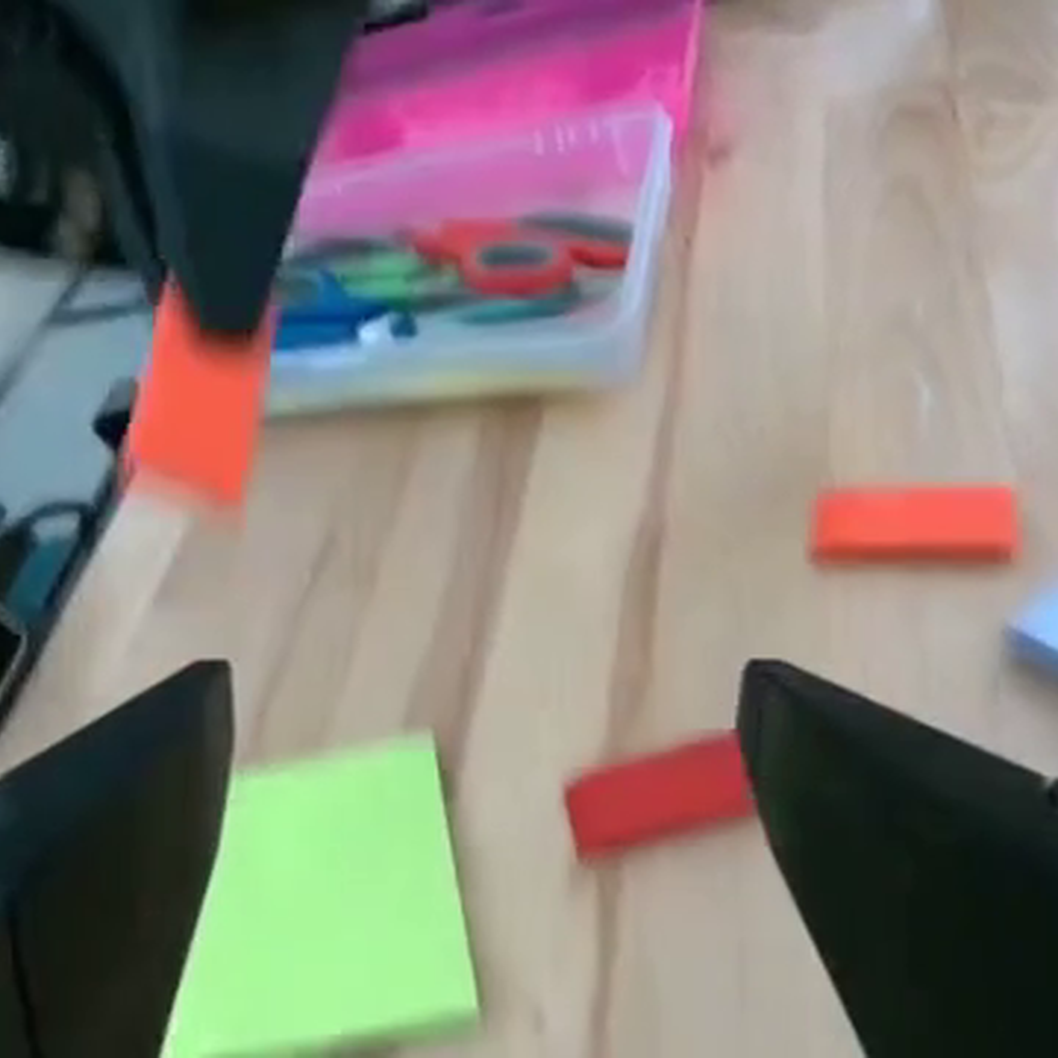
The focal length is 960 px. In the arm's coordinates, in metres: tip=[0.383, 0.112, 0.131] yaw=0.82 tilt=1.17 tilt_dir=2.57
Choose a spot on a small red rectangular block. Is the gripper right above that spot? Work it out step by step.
Small red rectangular block: at (671, 792)
Where the gripper would land: (701, 1043)
Offset right in the picture ≈ 0.006 m, ignoring height (the point only appears left of the landing spot because of the viewpoint)
Offset up in the picture ≈ 0.054 m
Picture right, in the arm's axes = (cos(yaw), sin(yaw)) = (cos(0.82), sin(0.82)) = (0.682, 0.731)
Picture up, in the arm's axes = (-sin(yaw), cos(yaw)) = (-0.731, 0.682)
Move = offset right × picture right + offset up × picture up = 0.006 × (0.682, 0.731) + 0.054 × (-0.731, 0.682) = (-0.035, 0.041) m
Goal = tip + move = (0.383, 0.112) + (-0.035, 0.041) = (0.348, 0.153) m
Length of the move = √((-0.035)² + 0.041²) = 0.054 m
Lined up (within 0.02 m)? 0.054 ≥ 0.02, so no
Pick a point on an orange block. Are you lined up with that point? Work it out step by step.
Orange block: at (927, 524)
Where the gripper would land: (701, 1043)
Offset right in the picture ≈ 0.086 m
Offset up in the picture ≈ 0.113 m
Picture right, in the arm's axes = (cos(yaw), sin(yaw)) = (cos(0.82), sin(0.82)) = (0.682, 0.731)
Picture up, in the arm's axes = (-sin(yaw), cos(yaw)) = (-0.731, 0.682)
Move = offset right × picture right + offset up × picture up = 0.086 × (0.682, 0.731) + 0.113 × (-0.731, 0.682) = (-0.024, 0.140) m
Goal = tip + move = (0.383, 0.112) + (-0.024, 0.140) = (0.359, 0.252) m
Length of the move = √((-0.024)² + 0.140²) = 0.142 m
Lined up (within 0.02 m)? 0.142 ≥ 0.02, so no
